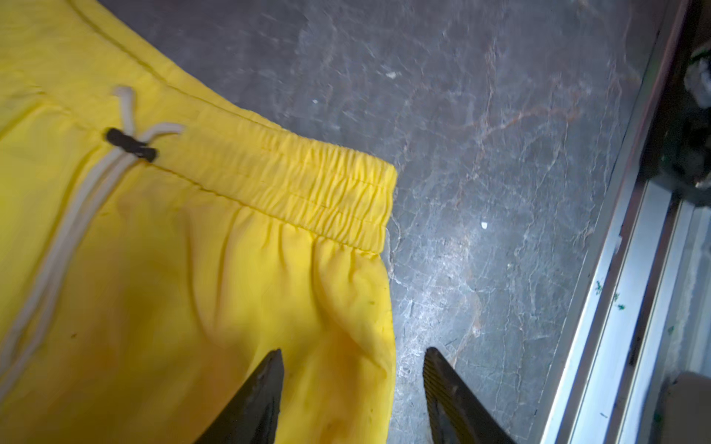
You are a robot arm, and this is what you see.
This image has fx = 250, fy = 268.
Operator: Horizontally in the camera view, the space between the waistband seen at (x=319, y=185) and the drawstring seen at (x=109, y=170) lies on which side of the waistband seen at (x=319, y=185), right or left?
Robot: Left
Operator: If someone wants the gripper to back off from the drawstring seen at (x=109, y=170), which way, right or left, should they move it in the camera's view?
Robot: Right
